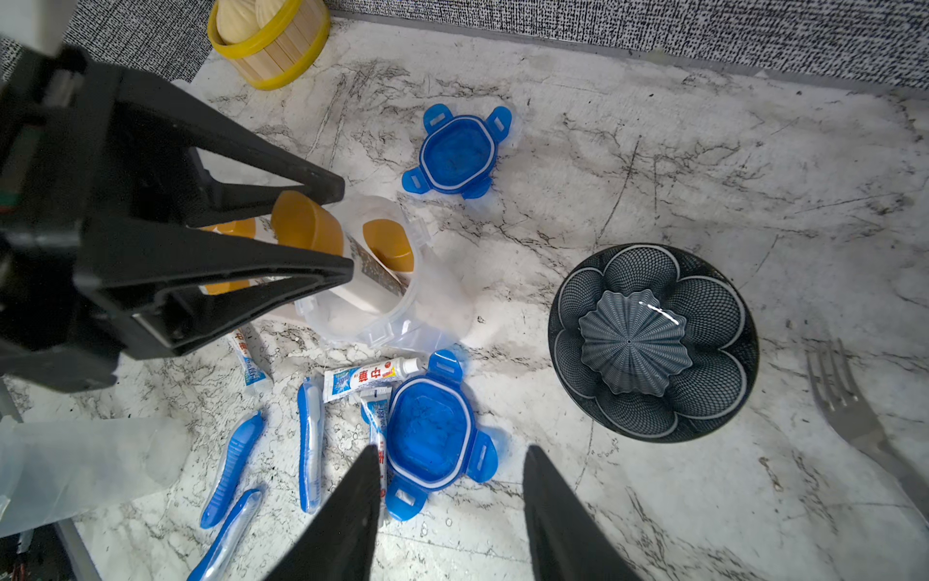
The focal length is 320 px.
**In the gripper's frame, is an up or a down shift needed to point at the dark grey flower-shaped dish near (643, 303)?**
down

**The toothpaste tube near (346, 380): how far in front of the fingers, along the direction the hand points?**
175 mm

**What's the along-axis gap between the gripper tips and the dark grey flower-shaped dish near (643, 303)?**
151 mm

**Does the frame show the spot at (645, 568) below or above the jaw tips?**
below

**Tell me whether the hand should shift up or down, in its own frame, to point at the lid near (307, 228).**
up

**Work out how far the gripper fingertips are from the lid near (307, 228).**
105 mm

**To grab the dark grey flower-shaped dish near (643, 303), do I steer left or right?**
right

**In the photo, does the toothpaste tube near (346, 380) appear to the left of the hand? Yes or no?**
yes

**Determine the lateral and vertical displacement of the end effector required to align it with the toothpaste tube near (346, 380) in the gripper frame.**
104 mm to the left and 129 mm down

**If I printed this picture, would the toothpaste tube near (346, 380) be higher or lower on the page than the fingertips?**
higher

